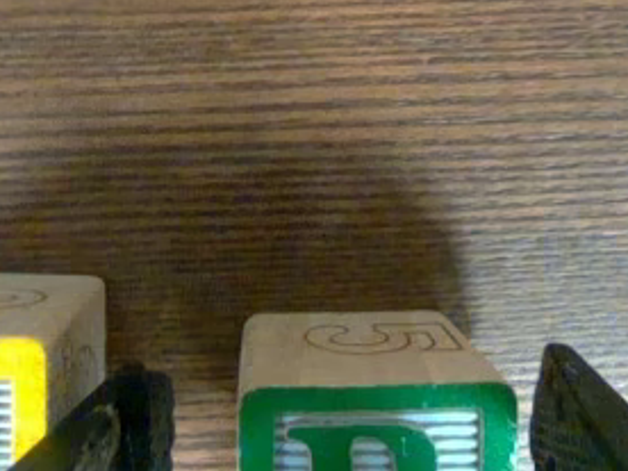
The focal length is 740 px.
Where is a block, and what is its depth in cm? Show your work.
Location: (378, 408)
Edges: (240, 430), (515, 430)
Span in pixels = 515 - 240 = 275 px
True span ≈ 3.0 cm
Distance = focal length · true span / span in pixels = 740 · 3.0 / 275 = 8.1 cm
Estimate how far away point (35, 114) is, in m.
0.10
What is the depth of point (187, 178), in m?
0.11
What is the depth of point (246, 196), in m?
0.11
